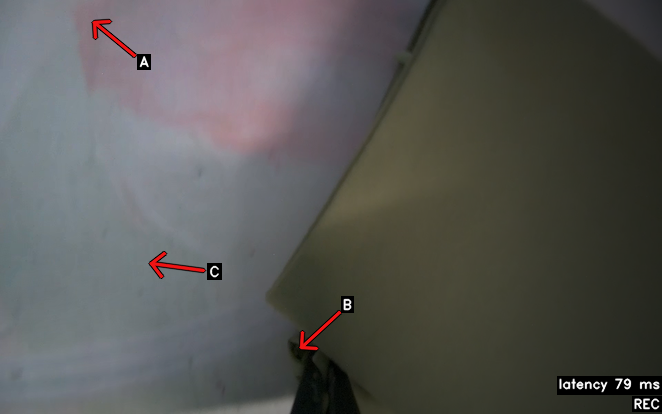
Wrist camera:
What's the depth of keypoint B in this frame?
9.9 cm

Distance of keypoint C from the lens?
9.3 cm

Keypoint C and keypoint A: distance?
8.8 cm

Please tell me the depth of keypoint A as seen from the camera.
8.8 cm

